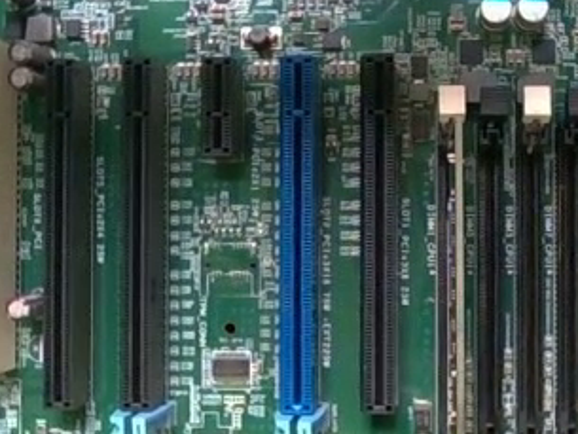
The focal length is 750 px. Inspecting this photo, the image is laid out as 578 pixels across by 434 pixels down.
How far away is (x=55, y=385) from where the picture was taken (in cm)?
20.1

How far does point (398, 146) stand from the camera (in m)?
0.193

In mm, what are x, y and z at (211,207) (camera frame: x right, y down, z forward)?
(-20, -2, 203)

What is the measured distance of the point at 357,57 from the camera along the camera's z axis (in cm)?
19.7

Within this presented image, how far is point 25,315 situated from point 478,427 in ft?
0.391

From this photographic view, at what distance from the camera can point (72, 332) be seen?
20.3 centimetres

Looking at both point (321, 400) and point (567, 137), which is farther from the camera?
point (321, 400)

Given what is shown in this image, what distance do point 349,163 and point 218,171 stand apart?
0.114 feet

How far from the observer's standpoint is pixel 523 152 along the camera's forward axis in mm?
185

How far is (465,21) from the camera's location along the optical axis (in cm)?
19.2

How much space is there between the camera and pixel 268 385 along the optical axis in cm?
19.9

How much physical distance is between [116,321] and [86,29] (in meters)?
0.079

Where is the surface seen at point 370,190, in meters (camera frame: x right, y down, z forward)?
(0.021, -0.007, 0.192)

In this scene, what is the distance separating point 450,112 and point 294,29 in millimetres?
52

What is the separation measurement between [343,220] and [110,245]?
62mm

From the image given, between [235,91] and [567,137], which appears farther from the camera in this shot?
[235,91]

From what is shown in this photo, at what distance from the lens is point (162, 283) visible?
20.2 centimetres

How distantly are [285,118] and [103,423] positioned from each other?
0.309ft

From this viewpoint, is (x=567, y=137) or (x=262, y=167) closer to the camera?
(x=567, y=137)

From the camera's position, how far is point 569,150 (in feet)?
0.601

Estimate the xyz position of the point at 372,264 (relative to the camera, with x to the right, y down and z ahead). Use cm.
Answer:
(2.2, 1.2, 19.1)
